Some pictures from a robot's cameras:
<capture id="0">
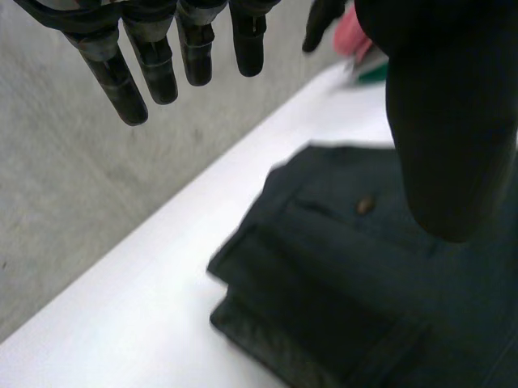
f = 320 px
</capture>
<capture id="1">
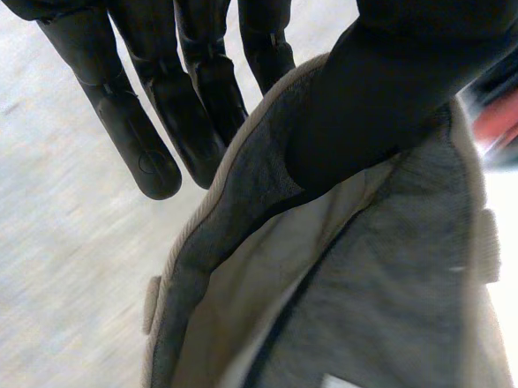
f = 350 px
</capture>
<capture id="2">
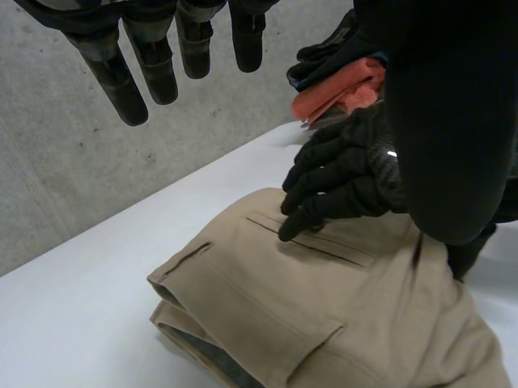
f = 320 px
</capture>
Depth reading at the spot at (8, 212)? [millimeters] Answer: Looks like 534 mm.
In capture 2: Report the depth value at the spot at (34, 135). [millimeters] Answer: Roughly 546 mm from the viewpoint.
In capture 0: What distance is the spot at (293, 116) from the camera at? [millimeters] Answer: Roughly 702 mm.
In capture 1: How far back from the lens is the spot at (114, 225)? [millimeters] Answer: The depth is 539 mm.
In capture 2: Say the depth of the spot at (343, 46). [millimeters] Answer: 496 mm.
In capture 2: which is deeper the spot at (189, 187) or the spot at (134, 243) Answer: The spot at (189, 187) is deeper.
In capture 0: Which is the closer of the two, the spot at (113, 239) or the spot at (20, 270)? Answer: The spot at (20, 270), by the look of it.
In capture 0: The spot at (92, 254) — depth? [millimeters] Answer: About 606 mm from the camera.
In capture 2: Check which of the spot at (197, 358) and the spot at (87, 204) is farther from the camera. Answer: That's the spot at (87, 204).
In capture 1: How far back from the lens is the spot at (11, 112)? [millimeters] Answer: Close to 498 mm.
